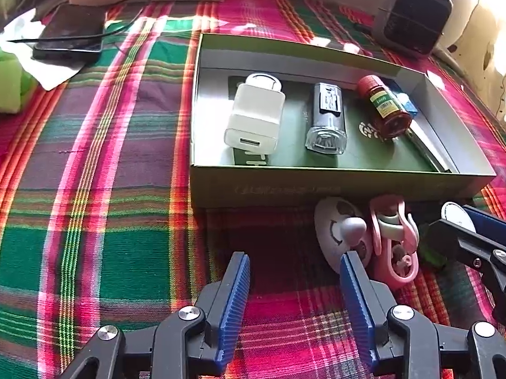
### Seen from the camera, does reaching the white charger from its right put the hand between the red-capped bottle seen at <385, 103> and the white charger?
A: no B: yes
B: yes

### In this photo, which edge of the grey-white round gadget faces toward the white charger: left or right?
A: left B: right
A: left

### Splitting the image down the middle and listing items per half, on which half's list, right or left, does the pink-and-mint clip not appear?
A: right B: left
B: left

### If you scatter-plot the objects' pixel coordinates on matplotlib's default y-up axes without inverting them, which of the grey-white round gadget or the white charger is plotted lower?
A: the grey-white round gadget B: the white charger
B: the white charger

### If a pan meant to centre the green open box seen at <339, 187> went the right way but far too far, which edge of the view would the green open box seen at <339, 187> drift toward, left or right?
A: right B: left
B: left

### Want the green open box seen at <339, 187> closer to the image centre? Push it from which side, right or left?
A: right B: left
A: right

